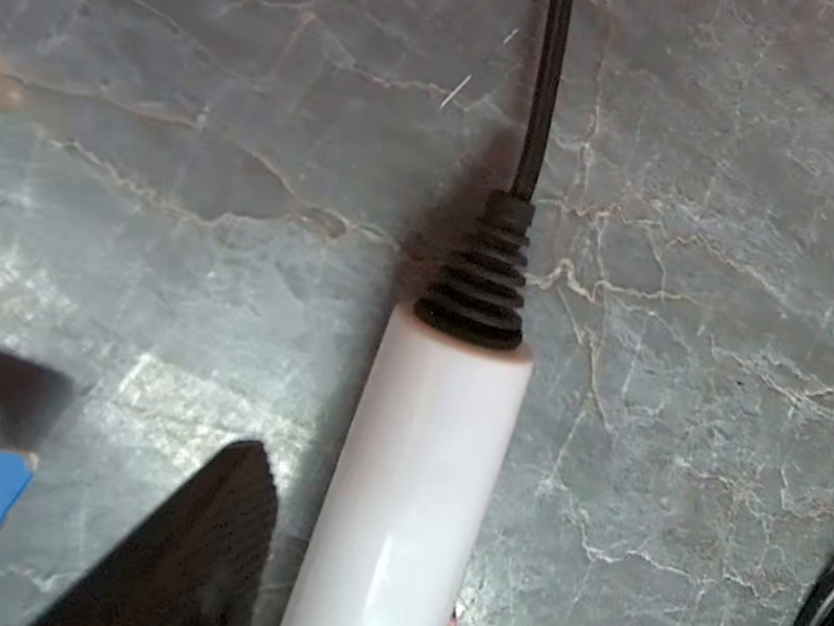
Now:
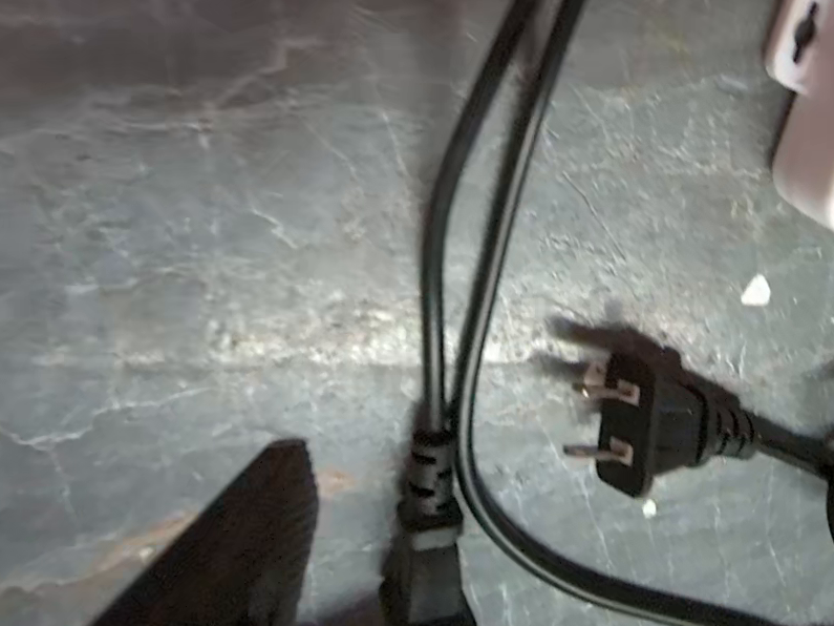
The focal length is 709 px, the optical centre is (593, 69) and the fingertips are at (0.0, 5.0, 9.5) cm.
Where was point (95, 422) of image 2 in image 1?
[625, 558]
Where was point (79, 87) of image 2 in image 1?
[765, 341]
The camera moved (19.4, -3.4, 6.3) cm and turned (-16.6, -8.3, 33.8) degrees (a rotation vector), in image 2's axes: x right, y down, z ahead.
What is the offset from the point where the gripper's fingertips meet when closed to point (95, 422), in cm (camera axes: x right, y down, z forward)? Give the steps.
In image 1: (625, 558)
Lens distortion: small
With the camera's turn undone = (625, 558) rotated by (16.6, 8.3, -33.8) degrees = (903, 207)
Parallax in x = 903 - 95 = 808 px
Pixels from centre = 903 - 593 = 310 px
Depth = (focal length · move right - pixels from centre · move ahead) / parallax = (709 · 19.4 - 310 · 6.3) / 808 = (13754.6 - 1953) / 808 = 11801.6 / 808 = 14.6 cm
Right of the camera ≈ -10.3 cm
Down from the camera ≈ 6.8 cm
From the fingertips = (right, down, depth) - fingertips = (-10.3, 6.8, 14.6) - (0.0, 5.0, 9.5) = (-10.3, 1.8, 5.1) cm
Between the fingers? no
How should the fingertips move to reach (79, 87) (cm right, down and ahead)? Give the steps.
In image 1: (765, 341)
Lens distortion: small
With the camera's turn undone = (765, 341) rotated by (16.6, 8.3, -33.8) degrees = (931, -27)
Parallax in x = 931 - 79 = 852 px
Pixels from centre = 931 - 593 = 338 px
Depth = (focal length · move right - pixels from centre · move ahead) / parallax = (709 · 19.4 - 338 · 6.3) / 852 = (13754.6 - 2129.4) / 852 = 11625.2 / 852 = 13.6 cm
Right of the camera = (x - centre x) · depth / focal length = (79 - 593) · 13.6 / 709 = -9.9 cm
Down from the camera = (y - centre y) · depth / focal length = (87 - 69) · 13.6 / 709 = 0.3 cm
From the fingertips = (right, down, depth) - fingertips = (-9.9, 0.3, 13.6) - (0.0, 5.0, 9.5) = (-9.9, -4.7, 4.1) cm
Between the fingers? no
